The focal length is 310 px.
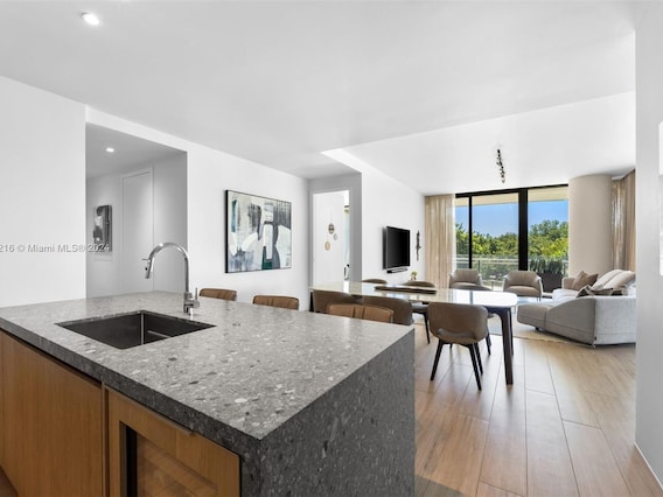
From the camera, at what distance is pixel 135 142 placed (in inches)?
135

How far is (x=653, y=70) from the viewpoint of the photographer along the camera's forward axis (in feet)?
5.09

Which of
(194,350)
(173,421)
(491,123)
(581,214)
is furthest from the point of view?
(581,214)

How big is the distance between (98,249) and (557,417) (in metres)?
5.96

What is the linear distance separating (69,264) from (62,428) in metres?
2.27

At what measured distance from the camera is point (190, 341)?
3.61 ft

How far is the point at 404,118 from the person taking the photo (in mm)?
3125

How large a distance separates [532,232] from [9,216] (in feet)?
29.0

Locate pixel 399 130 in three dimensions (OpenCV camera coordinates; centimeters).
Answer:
(75, -130, 344)

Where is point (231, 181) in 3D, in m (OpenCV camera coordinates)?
(-1.37, -0.92, 4.34)

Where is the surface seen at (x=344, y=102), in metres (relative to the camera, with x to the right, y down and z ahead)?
(0.12, -1.29, 2.77)

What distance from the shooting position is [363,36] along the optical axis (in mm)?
1903

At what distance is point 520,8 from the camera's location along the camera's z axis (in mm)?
1666

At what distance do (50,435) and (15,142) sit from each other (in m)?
2.48

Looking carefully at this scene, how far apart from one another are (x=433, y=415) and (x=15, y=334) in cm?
233

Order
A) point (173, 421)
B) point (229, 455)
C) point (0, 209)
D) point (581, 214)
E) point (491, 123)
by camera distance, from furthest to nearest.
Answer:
point (581, 214)
point (491, 123)
point (0, 209)
point (173, 421)
point (229, 455)

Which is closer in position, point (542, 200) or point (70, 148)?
point (70, 148)

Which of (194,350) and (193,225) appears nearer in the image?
(194,350)

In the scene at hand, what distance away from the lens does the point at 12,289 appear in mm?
2446

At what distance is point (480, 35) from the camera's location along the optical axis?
6.16 ft

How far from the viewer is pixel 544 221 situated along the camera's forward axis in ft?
24.1

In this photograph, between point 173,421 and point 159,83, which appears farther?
point 159,83

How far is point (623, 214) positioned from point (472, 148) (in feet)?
14.2
